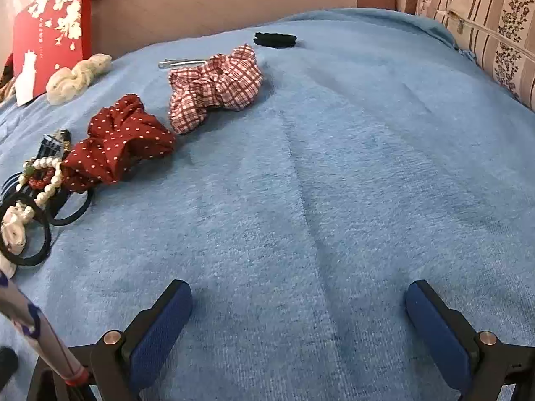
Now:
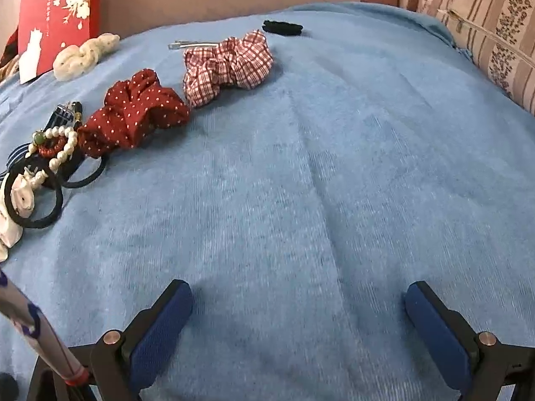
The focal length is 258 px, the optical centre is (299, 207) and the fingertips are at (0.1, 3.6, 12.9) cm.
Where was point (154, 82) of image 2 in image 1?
[137, 108]
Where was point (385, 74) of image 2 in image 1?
[383, 82]
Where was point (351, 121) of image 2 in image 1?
[348, 142]
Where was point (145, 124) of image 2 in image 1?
[125, 157]
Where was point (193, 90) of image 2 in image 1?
[177, 116]
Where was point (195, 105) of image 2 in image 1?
[179, 132]
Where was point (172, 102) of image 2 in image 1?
[153, 133]
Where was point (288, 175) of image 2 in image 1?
[278, 209]
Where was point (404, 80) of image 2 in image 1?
[403, 85]
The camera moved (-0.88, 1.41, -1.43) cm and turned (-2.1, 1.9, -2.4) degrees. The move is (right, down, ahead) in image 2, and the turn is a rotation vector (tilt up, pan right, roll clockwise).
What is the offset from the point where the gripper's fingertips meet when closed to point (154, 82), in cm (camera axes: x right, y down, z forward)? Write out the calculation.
Same point in image 1: (137, 108)
Lens distortion: large, but it mostly cancels out here
With the camera's turn undone = (137, 108) rotated by (2.1, -1.9, 2.4) degrees = (127, 88)
Parallax in x = 127 − 154 = -27 px
Pixels from centre = 127 − 299 = -172 px
Depth = (focal length × move right − pixels from centre × move ahead) / parallax = (258 × (-0.88) − (-172) × (-1.43)) / (-27) = (-227.04 − 245.96) / (-27) = -473 / (-27) = 17.5 cm
Right of the camera ≈ -12.3 cm
Down from the camera ≈ -10.7 cm
From the fingertips = (right, down, depth) − fingertips = (-12.3, -10.7, 17.5) − (0.1, 3.6, 12.9) = (-12.4, -14.3, 4.6) cm
Would the fingertips close on that exact spot? no
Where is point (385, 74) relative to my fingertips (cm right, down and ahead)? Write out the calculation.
Same point in image 1: (383, 82)
Lens distortion: too large to triangulate
Depth by eye ≈ 22.8 cm
Right of the camera ≈ 8.9 cm
Down from the camera ≈ -13.6 cm
From the fingertips = (right, down, depth) − fingertips = (8.9, -13.6, 22.8) − (0.1, 3.6, 12.9) = (8.8, -17.2, 9.9) cm
Would the fingertips close on that exact spot? no
